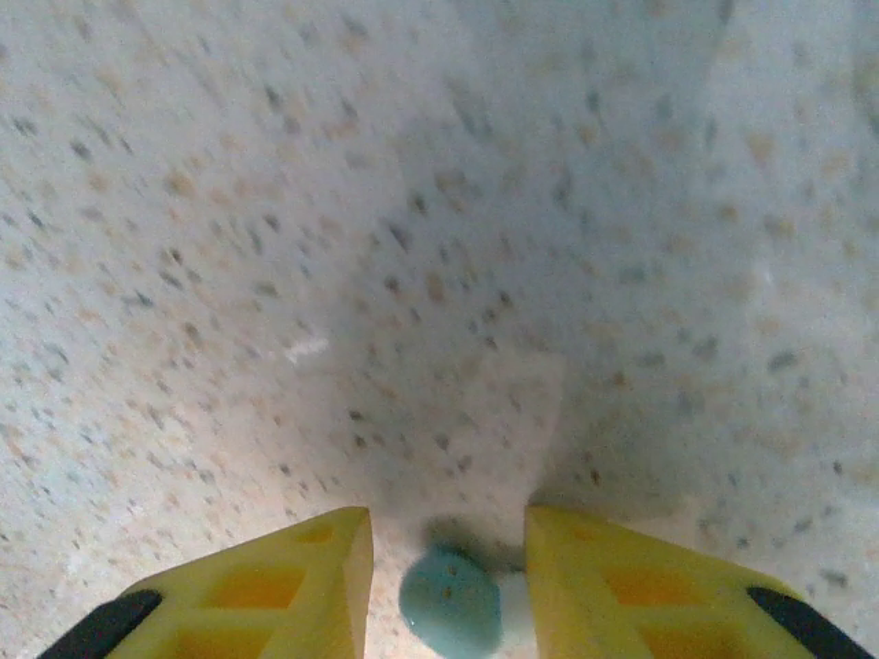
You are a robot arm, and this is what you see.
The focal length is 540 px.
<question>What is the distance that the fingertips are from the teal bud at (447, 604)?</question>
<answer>It measures 11 mm.</answer>
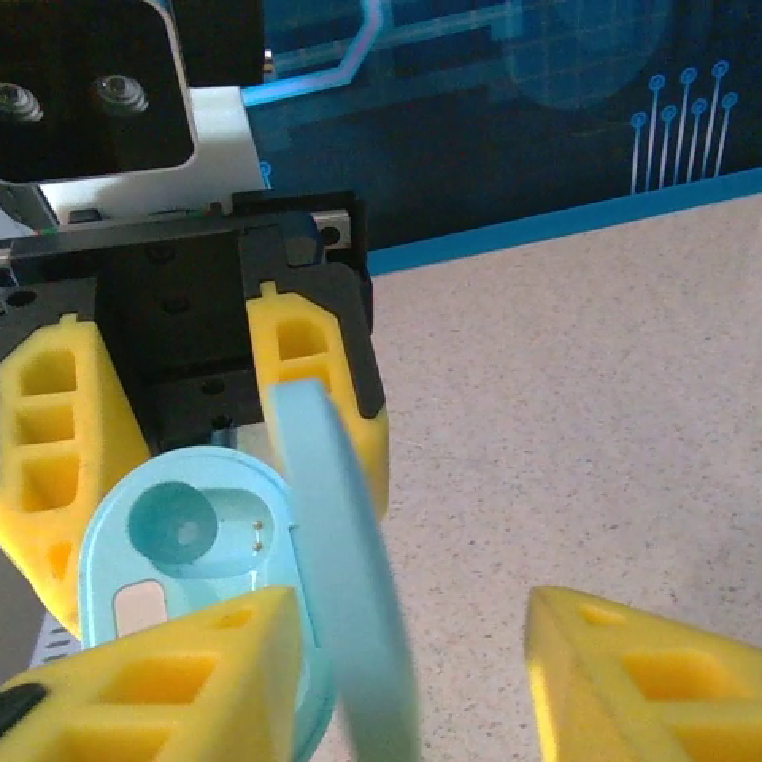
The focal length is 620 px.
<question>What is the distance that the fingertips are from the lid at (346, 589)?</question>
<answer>It measures 18 mm.</answer>
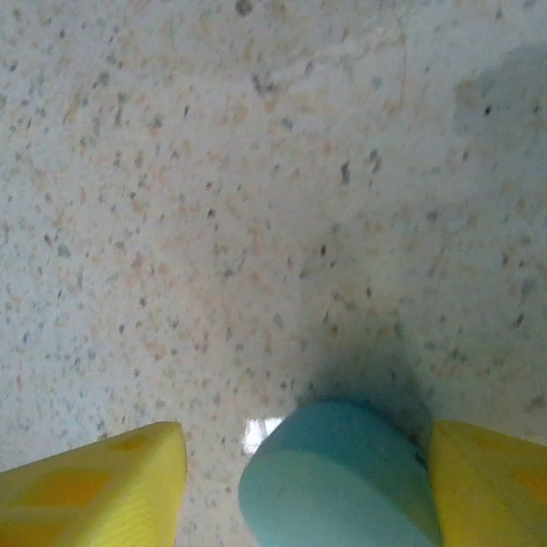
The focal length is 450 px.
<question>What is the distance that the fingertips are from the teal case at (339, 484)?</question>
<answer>It measures 10 mm.</answer>
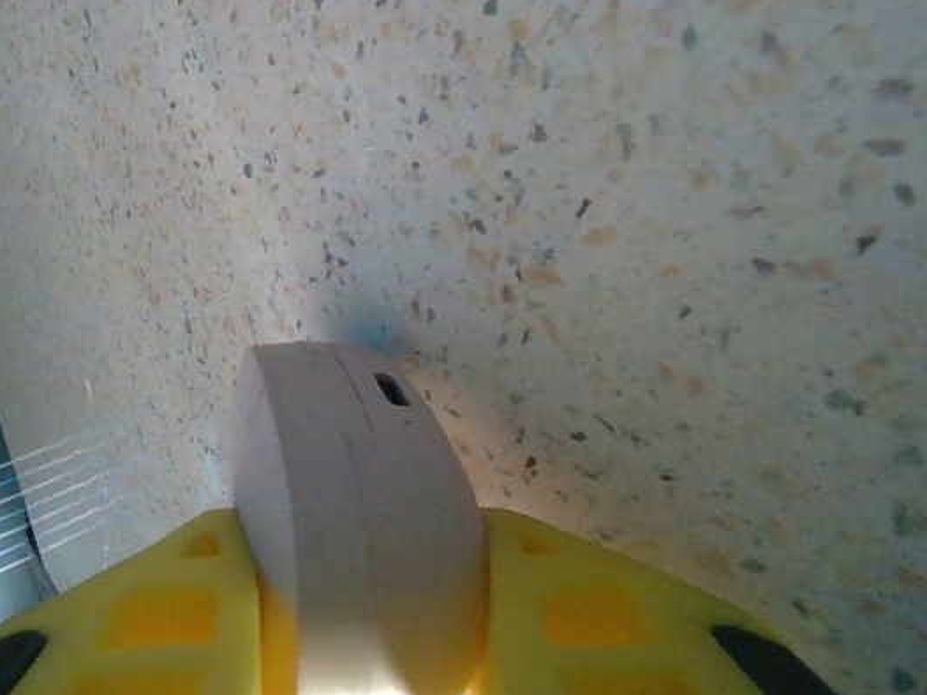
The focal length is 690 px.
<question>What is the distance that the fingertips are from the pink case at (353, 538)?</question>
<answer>It measures 19 mm.</answer>
